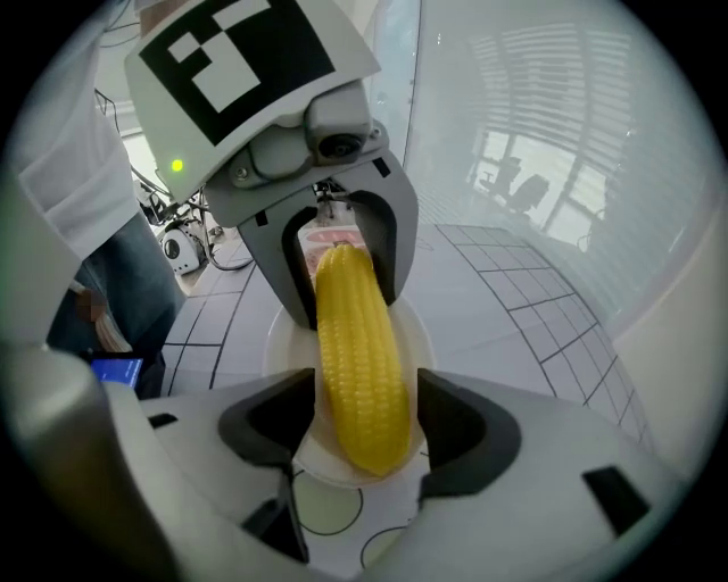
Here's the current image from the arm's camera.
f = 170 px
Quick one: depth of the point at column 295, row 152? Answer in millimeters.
about 69 mm
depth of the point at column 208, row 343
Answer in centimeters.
about 13 cm
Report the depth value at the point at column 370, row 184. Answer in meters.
about 0.09 m
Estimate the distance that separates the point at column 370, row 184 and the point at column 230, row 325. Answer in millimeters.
about 175 mm
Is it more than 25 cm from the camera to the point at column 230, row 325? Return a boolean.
false
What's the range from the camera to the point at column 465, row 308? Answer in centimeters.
about 16 cm
